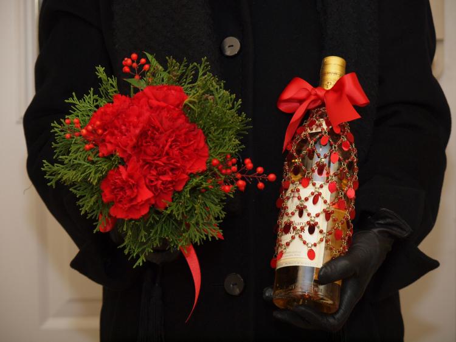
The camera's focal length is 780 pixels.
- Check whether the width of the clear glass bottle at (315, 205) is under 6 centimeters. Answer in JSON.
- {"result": false}
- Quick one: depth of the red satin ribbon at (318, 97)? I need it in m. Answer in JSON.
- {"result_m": 0.953}
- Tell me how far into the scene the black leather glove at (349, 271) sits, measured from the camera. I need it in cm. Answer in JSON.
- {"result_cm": 90.0}
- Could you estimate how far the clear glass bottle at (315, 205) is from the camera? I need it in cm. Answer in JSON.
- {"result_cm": 90.5}
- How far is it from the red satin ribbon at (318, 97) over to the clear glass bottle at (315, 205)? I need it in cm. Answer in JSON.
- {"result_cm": 14.0}
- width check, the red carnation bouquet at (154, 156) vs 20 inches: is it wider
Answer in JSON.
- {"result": false}
